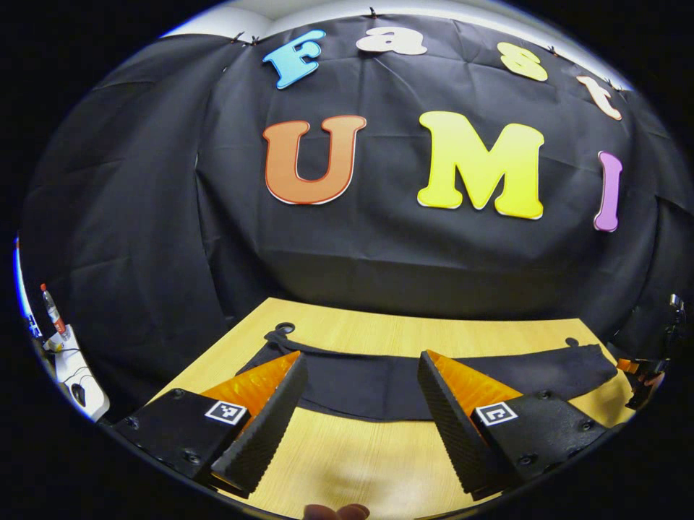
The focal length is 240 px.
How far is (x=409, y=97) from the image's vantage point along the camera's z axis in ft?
1.495

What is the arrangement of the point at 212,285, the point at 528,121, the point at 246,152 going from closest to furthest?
the point at 528,121 < the point at 246,152 < the point at 212,285

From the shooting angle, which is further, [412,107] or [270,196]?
[270,196]

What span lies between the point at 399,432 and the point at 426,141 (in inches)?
27.24

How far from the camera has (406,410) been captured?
0.289 meters

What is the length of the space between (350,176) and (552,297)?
2.403 ft

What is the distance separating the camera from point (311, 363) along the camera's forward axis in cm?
42.6

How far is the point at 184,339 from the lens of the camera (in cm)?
68.3

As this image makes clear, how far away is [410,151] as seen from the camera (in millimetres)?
505

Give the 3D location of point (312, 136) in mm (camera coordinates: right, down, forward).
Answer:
(-105, -394, 562)

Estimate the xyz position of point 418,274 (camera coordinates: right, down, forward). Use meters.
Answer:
(0.188, 0.044, 0.584)

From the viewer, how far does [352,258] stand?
24.15 inches

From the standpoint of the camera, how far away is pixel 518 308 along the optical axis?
54.1 centimetres

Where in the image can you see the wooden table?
[356, 462]

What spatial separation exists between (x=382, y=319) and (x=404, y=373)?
0.786ft

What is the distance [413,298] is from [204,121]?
3.314 feet

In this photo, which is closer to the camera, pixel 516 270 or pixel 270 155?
pixel 516 270

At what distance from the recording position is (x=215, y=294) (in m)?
0.778
